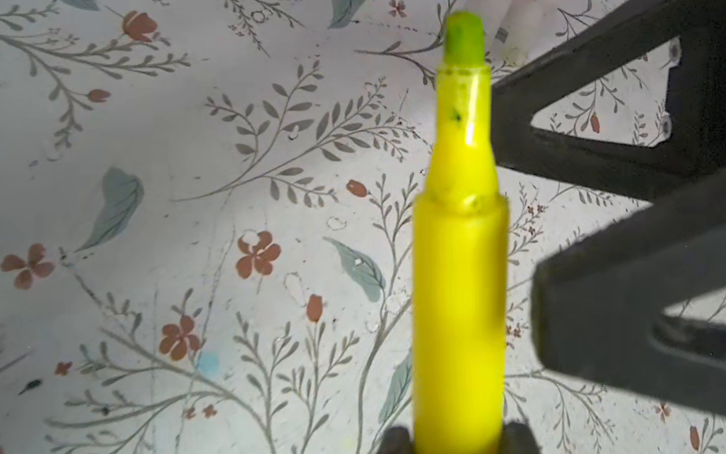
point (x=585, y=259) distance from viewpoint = 2.7 inches.
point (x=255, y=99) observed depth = 8.9 inches.
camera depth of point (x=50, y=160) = 7.9 inches.
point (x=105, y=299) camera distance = 7.8 inches.
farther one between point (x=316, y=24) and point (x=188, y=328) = Point (x=316, y=24).
